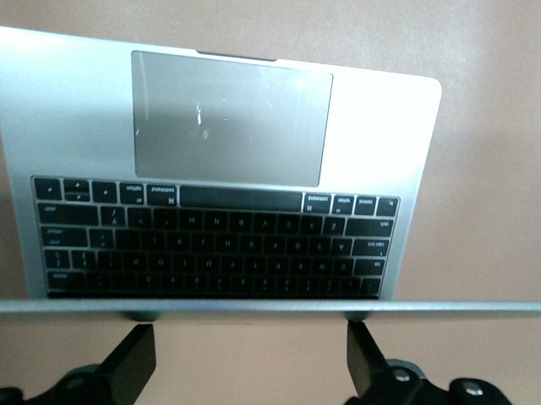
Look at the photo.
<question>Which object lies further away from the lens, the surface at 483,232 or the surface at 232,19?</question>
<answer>the surface at 483,232</answer>
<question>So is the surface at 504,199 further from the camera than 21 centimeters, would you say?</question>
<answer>yes</answer>
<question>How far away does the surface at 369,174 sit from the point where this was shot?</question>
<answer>approx. 25.6 centimeters</answer>
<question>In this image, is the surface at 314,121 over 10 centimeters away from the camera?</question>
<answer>yes</answer>
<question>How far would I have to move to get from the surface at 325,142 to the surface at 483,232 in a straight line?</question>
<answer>approx. 17.5 centimeters</answer>
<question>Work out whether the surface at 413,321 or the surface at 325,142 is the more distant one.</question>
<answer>the surface at 413,321</answer>
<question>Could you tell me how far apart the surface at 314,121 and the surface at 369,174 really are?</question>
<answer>approx. 6.1 centimeters</answer>
